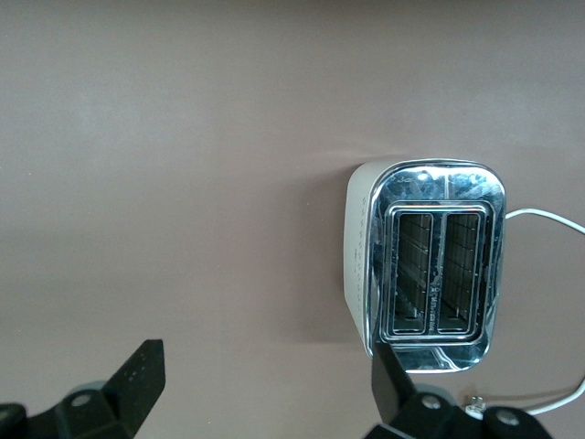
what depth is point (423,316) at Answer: 41 cm.
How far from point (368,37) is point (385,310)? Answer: 39 cm.
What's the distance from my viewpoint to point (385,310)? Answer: 40 cm.
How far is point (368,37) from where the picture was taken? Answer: 52 cm.
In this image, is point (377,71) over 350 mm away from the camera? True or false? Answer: True.
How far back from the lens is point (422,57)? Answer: 52 cm.
